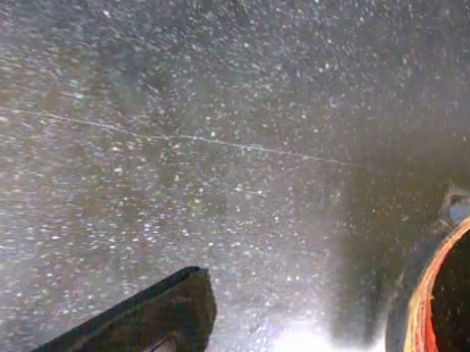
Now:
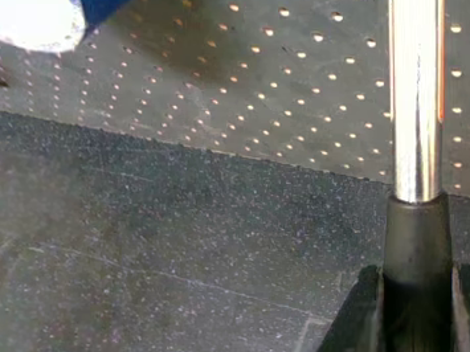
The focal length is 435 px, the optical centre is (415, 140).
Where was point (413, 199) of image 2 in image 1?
moved
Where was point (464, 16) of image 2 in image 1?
out of view
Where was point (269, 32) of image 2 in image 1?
out of view
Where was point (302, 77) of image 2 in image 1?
out of view
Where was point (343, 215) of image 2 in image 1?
out of view
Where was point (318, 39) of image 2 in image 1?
out of view
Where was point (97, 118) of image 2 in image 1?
out of view
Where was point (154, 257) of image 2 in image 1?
[177, 115]
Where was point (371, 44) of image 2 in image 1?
out of view
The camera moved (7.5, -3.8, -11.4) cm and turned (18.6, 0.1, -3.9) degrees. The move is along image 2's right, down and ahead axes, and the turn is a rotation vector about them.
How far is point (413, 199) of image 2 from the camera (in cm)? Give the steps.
Same point in image 1: it moved, so can't triangulate
Depth by eye: about 8.9 cm
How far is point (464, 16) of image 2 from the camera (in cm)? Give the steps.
Same point in image 1: out of view, so can't triangulate
Depth by eye: about 17.3 cm
